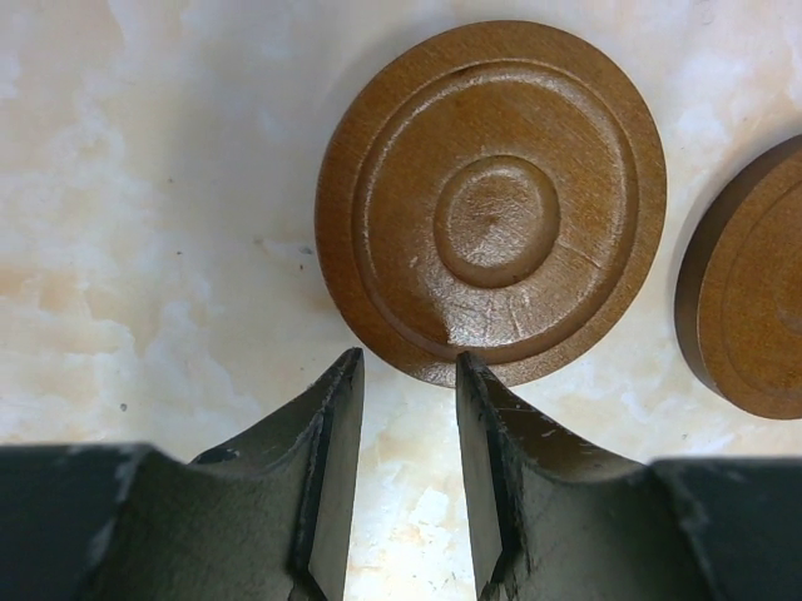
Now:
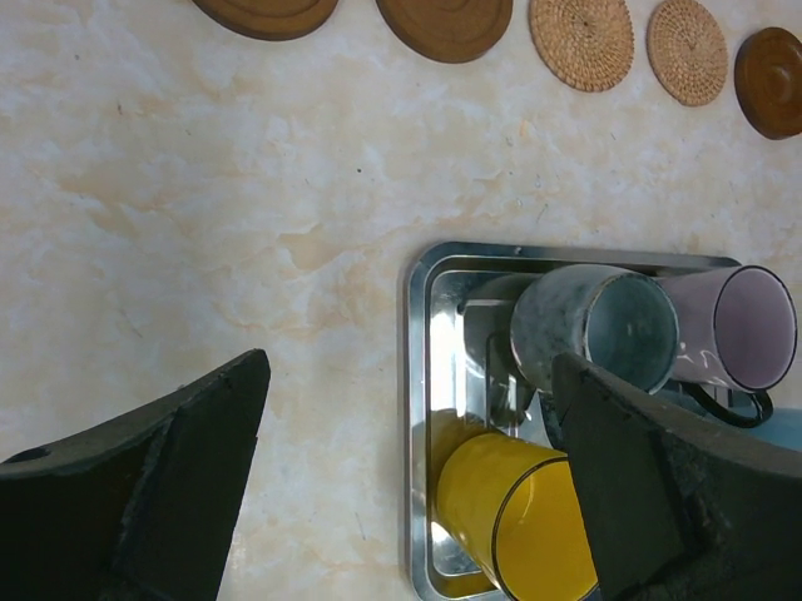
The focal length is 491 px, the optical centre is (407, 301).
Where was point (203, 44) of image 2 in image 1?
hidden
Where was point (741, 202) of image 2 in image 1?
out of view
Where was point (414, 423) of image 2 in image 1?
out of view
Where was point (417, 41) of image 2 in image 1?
[721, 391]
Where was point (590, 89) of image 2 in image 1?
out of view
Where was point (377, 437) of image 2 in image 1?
out of view
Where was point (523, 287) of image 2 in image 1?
out of view
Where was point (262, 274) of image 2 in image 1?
out of view
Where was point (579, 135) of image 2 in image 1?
out of view
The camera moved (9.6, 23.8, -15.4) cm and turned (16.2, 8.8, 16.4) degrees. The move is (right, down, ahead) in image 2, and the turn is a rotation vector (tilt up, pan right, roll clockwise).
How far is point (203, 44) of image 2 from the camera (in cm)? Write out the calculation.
Same point in image 1: hidden, so can't triangulate
Depth ~ 29.9 cm
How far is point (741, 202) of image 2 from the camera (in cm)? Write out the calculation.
Same point in image 1: out of view, so can't triangulate
Depth ~ 46.9 cm
